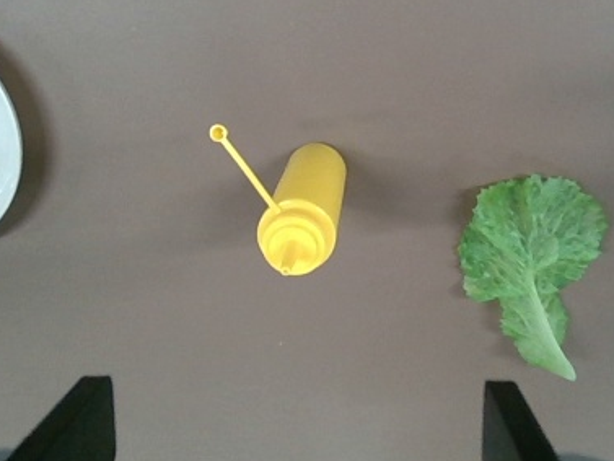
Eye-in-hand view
**Which way should I push the yellow squeeze bottle @ (297, 235) to get it farther from the green lettuce leaf @ (531, 237): left or right, from the camera's view?**
left

**After turning the image a quarter turn counterclockwise, would the green lettuce leaf @ (531, 237) sit above or below the yellow squeeze bottle @ (297, 235)?**
above

